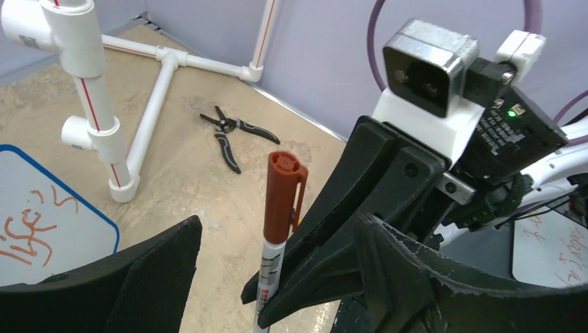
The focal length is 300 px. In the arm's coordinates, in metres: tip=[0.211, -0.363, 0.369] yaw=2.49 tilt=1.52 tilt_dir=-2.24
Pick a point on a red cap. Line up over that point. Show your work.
Red cap: pixel (286, 171)
Where the gripper would land: below the picture
Gap right in the picture ~ -0.010 m
Gap up in the picture ~ -0.008 m, ignoring height (the point only appears above the landing spot because of the viewpoint)
Picture right, in the arm's axes = (cos(yaw), sin(yaw)) = (cos(2.49), sin(2.49)) = (-0.795, 0.606)
Picture up, in the arm's axes = (-sin(yaw), cos(yaw)) = (-0.606, -0.795)
Move = gap right * picture right + gap up * picture up = -0.010 * (-0.795, 0.606) + (-0.008) * (-0.606, -0.795) = (0.013, 0.000) m
Target = tip + move = (0.211, -0.363) + (0.013, 0.000) = (0.224, -0.363) m
Distance to move = sqrt(0.013**2 + 0.000**2) = 0.013 m
Already lined up (within 0.02 m)? 0.013 < 0.02, so yes
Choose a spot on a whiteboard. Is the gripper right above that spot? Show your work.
Whiteboard: pixel (57, 235)
Where the gripper would land: below the picture
Gap right in the picture ~ -0.191 m
Gap up in the picture ~ 0.068 m
Picture right, in the arm's axes = (cos(yaw), sin(yaw)) = (cos(2.49), sin(2.49)) = (-0.795, 0.606)
Picture up, in the arm's axes = (-sin(yaw), cos(yaw)) = (-0.606, -0.795)
Move = gap right * picture right + gap up * picture up = -0.191 * (-0.795, 0.606) + 0.068 * (-0.606, -0.795) = (0.111, -0.170) m
Target = tip + move = (0.211, -0.363) + (0.111, -0.170) = (0.322, -0.533) m
Distance to move = sqrt(0.111**2 + (-0.170)**2) = 0.203 m
Lined up (within 0.02 m)? 0.203 >= 0.02, so no
